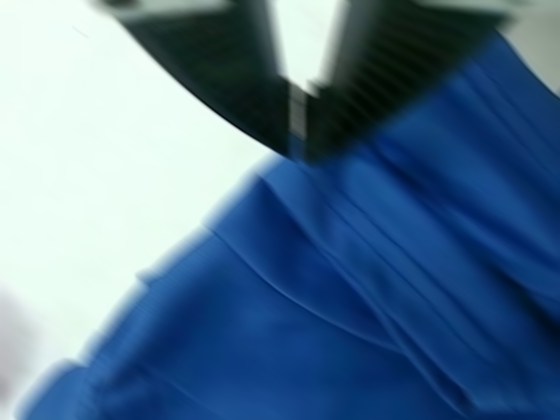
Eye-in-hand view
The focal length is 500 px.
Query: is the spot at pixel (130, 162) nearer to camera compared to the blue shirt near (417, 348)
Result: Nope.
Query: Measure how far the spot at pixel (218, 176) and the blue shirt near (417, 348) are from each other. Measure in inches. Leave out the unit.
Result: 3.6
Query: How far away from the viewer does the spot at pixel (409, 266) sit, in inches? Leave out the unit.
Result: 6.4
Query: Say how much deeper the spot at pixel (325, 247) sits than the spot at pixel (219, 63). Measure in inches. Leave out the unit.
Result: 2.9
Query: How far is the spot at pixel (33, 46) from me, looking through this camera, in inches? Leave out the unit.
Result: 7.9
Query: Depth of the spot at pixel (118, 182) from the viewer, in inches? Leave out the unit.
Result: 7.5
